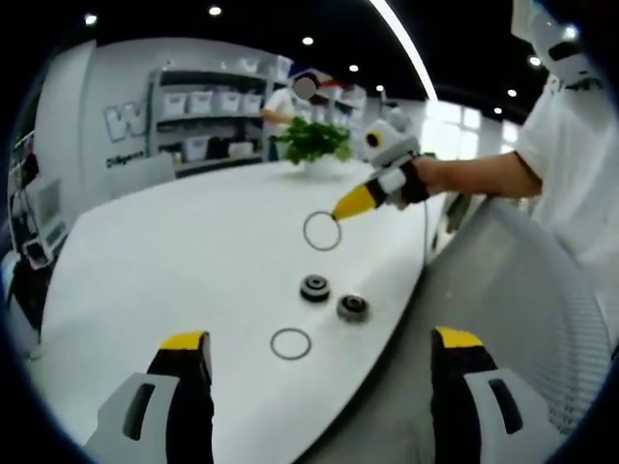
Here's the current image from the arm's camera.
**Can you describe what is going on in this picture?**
In a bright workspace, someone uses a yellow-tipped hand-held gripper at a thin ring over a white table, with two small round parts and another ring nearby, while another person stands near leafy greens in the background.

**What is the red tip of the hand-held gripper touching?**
The tip is yellow, not red; it's at a thin ring.

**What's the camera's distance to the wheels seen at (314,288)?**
About 27.3 cm from the camera.

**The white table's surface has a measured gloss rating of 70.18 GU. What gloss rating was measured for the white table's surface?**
70.18 GU

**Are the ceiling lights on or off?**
On

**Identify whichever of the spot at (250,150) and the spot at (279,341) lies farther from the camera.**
That would be the spot at (250,150).

